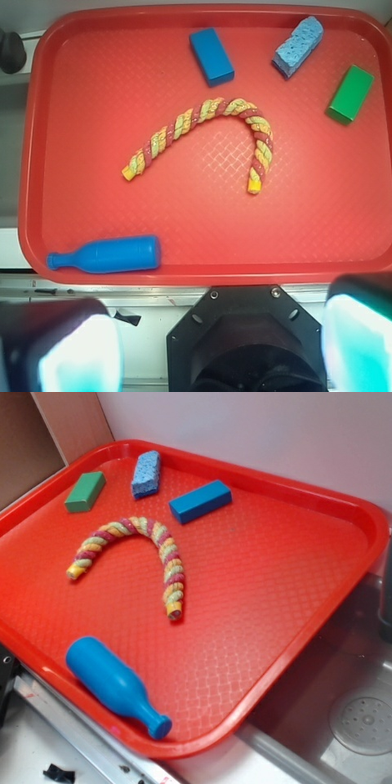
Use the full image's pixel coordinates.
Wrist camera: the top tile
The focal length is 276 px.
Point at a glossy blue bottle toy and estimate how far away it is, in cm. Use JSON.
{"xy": [109, 255], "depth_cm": 25.4}
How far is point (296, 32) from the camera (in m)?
0.290
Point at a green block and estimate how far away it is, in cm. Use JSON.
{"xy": [350, 94], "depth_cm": 28.9}
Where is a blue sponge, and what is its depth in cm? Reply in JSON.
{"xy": [299, 46], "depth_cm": 28.8}
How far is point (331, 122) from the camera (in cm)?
30.1
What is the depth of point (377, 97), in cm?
30.5
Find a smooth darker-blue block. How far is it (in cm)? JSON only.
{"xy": [211, 56], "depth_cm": 29.3}
